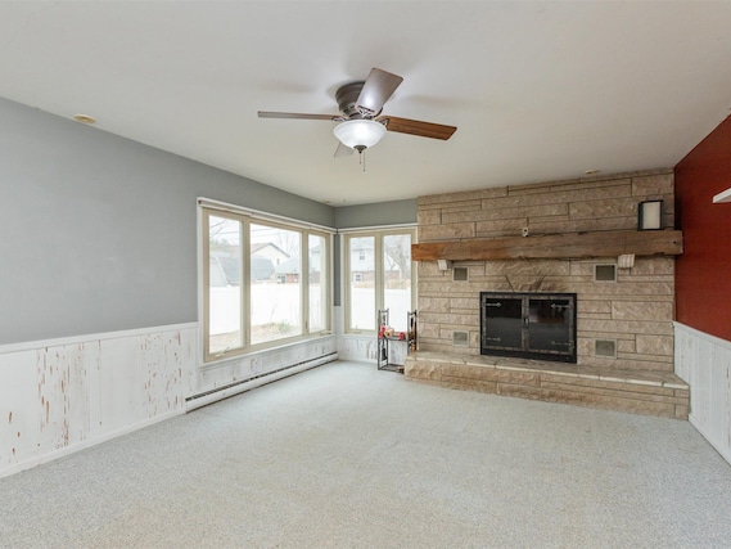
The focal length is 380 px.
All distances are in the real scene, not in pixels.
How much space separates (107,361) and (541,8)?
3621 millimetres

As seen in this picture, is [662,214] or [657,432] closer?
[657,432]

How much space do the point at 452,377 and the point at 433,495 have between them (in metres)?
2.42

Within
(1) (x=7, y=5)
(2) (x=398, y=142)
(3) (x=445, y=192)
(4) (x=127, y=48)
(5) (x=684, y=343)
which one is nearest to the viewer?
(1) (x=7, y=5)

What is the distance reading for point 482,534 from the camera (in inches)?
78.9

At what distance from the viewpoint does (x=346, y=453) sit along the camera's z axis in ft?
9.43

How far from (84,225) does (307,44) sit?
2.23 meters

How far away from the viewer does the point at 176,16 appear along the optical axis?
5.44 feet

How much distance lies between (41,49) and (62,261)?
4.78 feet

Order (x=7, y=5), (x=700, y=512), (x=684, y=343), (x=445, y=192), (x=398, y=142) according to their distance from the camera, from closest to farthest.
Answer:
1. (x=7, y=5)
2. (x=700, y=512)
3. (x=398, y=142)
4. (x=684, y=343)
5. (x=445, y=192)

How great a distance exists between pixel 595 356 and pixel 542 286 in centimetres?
96

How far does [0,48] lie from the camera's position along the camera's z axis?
73.5 inches

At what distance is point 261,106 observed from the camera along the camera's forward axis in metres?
2.56

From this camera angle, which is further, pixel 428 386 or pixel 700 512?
pixel 428 386

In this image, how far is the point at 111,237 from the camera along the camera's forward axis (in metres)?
3.03

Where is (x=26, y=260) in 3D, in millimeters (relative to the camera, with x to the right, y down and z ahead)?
(-2315, -96, 2525)

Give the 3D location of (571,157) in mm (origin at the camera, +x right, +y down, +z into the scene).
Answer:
(1969, -1124, 3788)

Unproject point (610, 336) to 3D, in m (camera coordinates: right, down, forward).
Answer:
(2.75, 0.69, 4.44)

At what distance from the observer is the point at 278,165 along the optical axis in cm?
390

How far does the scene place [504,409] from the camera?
3909 millimetres

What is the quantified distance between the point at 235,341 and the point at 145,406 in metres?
1.18

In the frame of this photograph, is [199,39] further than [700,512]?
No

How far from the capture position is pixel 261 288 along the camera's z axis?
15.4ft
